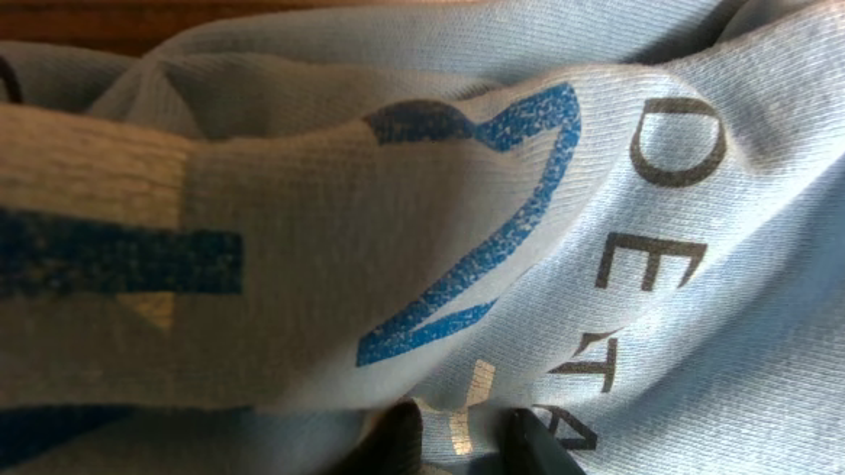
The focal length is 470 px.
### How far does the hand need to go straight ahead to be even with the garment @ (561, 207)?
Roughly 0.007m.

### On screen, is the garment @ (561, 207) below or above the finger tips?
Above.

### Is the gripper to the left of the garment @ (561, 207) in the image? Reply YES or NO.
YES.

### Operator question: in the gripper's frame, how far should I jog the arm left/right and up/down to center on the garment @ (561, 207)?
Right by 0.018m / up by 0.045m.

